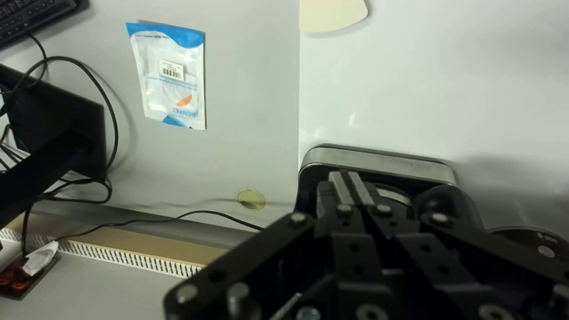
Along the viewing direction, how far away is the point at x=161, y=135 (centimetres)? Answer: 71.7 cm
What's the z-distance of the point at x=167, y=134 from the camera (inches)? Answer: 28.1 in
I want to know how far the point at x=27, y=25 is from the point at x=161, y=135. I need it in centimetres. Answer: 30.5 cm
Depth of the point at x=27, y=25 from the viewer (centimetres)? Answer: 60.6 cm
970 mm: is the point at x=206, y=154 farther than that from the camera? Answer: no
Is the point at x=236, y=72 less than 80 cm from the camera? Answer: yes
